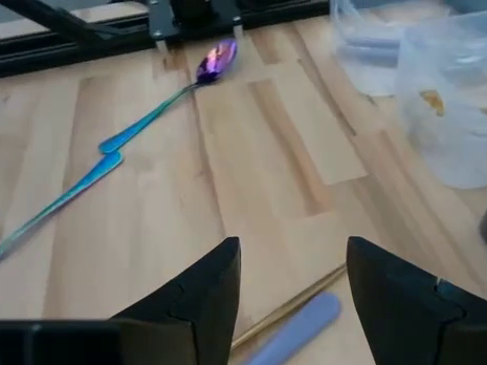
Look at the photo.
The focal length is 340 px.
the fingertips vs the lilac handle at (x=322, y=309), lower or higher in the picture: higher
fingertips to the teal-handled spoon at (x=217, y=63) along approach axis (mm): 325
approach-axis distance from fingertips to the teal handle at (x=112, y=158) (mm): 227
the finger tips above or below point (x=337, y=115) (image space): below
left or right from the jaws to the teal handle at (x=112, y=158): left
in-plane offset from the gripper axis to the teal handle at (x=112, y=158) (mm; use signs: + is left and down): 163, 32
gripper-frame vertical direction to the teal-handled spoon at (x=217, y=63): up
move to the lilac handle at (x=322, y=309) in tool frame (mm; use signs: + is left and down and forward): -26, 99, 89
